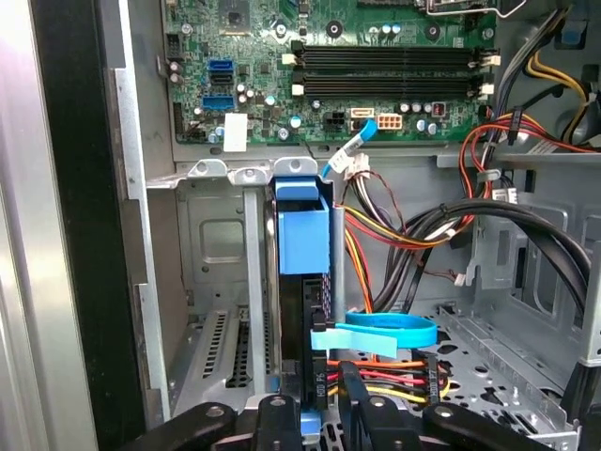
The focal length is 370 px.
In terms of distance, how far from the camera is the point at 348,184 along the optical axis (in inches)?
11.54

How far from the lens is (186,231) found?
0.30m

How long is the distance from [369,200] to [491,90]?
0.12 m

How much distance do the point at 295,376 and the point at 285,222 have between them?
0.07m

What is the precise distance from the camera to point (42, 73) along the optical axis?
0.12m

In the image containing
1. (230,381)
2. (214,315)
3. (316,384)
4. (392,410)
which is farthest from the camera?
(214,315)

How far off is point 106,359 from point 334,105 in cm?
22.1

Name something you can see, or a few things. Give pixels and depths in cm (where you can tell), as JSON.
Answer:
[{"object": "flat blue cable", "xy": [391, 329]}, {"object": "disk", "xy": [303, 240], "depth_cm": 15.3}]

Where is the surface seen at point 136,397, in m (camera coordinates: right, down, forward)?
(-0.063, 0.064, 0.141)

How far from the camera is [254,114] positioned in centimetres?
27.4

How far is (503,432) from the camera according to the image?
0.09 metres

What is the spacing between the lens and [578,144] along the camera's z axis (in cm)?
30.8

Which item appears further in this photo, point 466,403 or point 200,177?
point 466,403

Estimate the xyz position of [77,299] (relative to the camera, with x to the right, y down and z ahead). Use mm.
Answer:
(-80, 25, 132)

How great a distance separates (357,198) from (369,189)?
0.082 feet

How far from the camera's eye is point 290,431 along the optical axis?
97 mm

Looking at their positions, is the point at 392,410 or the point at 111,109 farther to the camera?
the point at 111,109

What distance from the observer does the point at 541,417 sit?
0.20 m
